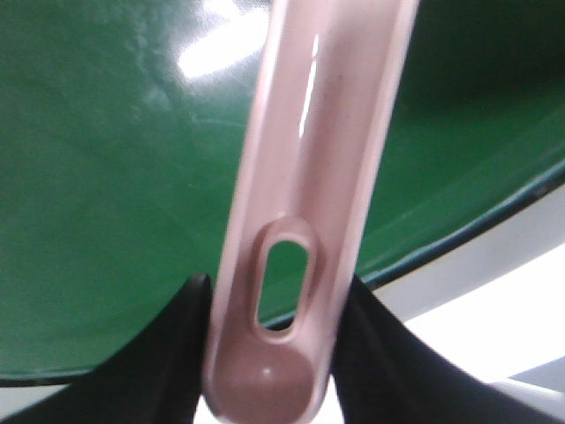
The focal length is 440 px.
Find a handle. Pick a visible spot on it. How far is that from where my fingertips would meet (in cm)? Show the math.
Where the fingertips would meet: pixel (272, 301), depth ≈ 12.0 cm
Handle: pixel (334, 53), depth ≈ 10.8 cm
Forward = object depth − fingertip depth = 10.8 − 12.0 = -1.2 cm
Right of the fingertips ≈ 1.5 cm
Down from the fingertips ≈ -6.5 cm
Distance = √(forward² + right² + down²) = √((-1.2)² + 1.5² + (-6.5)²) = 6.8 cm
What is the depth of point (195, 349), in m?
0.092
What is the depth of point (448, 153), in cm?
21.0
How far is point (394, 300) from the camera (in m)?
0.229
